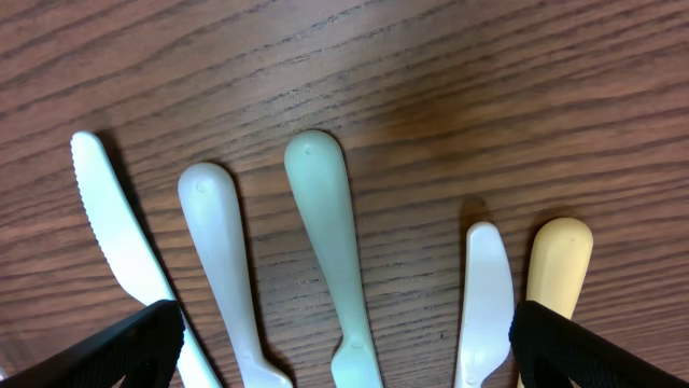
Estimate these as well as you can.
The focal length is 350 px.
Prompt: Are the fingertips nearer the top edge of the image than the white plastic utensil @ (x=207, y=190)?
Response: no

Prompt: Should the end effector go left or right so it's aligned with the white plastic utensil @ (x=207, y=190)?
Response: left

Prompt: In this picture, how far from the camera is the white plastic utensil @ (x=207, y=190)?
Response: approx. 13 centimeters

